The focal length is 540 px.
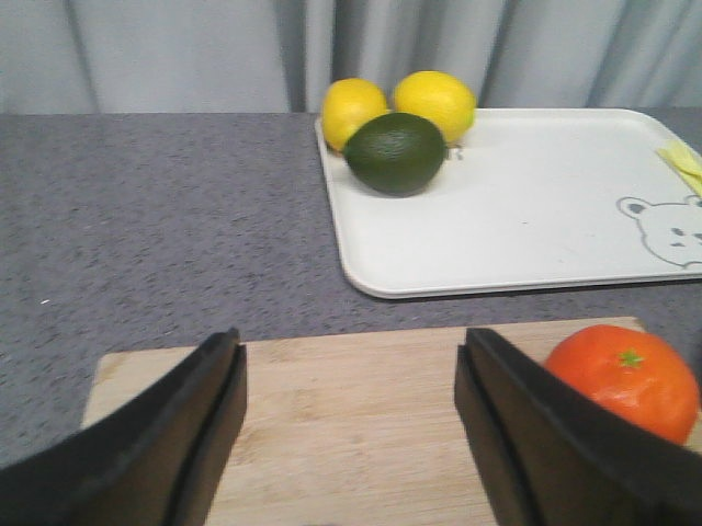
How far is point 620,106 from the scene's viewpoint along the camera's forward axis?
26.00 inches

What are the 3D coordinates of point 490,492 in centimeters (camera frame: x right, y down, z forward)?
(2.6, 4.7, 10.1)

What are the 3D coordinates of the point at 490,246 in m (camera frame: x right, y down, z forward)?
(0.109, 0.006, 0.423)

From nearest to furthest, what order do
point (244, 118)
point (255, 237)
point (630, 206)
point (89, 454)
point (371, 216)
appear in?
point (89, 454)
point (255, 237)
point (371, 216)
point (630, 206)
point (244, 118)

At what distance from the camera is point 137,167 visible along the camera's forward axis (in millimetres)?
471

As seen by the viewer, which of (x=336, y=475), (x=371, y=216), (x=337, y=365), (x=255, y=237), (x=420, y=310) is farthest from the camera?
(x=371, y=216)

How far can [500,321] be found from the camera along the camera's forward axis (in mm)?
364

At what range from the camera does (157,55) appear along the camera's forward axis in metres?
0.509

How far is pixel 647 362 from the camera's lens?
10.10 inches

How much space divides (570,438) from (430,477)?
210mm

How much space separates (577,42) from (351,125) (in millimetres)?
298

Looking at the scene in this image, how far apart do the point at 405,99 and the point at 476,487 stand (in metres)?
0.356

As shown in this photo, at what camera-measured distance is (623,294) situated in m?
0.396

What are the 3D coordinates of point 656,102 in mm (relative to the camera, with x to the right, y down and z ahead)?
(379, -170, 676)

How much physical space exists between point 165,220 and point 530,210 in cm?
30.2

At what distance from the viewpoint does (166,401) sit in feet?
0.277

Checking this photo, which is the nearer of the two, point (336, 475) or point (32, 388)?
point (336, 475)

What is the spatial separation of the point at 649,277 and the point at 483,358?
0.346 metres

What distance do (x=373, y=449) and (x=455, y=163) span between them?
1.033ft

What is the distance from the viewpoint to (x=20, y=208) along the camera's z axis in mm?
414

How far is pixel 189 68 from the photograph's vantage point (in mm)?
522

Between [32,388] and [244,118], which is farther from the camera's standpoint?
[244,118]

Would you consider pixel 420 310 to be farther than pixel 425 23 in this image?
No
